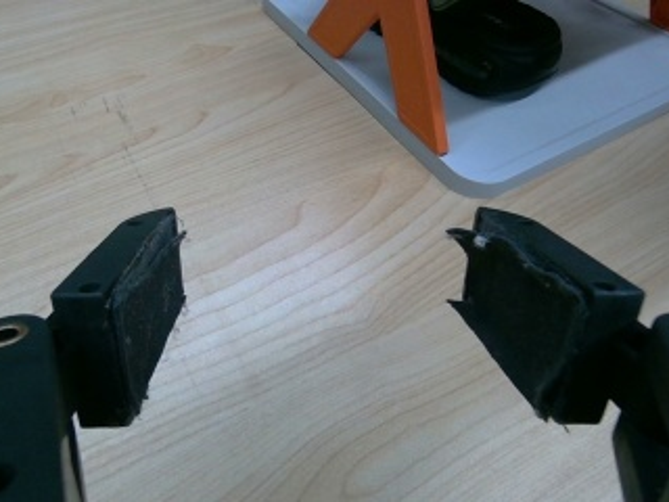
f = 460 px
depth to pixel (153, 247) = 3.5 inches
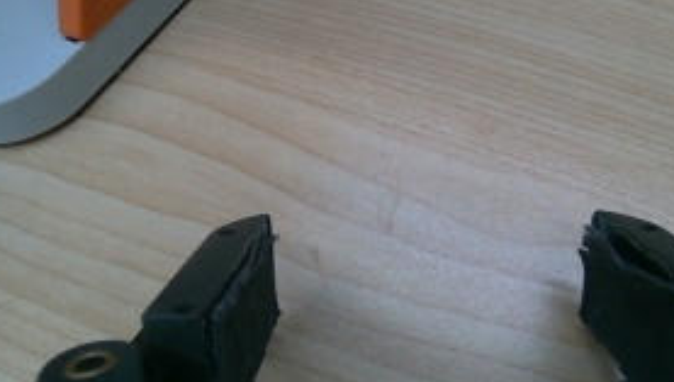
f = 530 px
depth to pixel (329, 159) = 5.1 inches
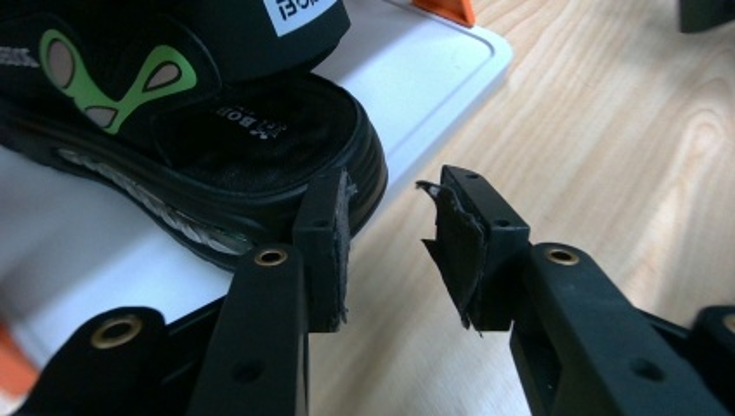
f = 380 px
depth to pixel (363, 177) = 4.5 inches
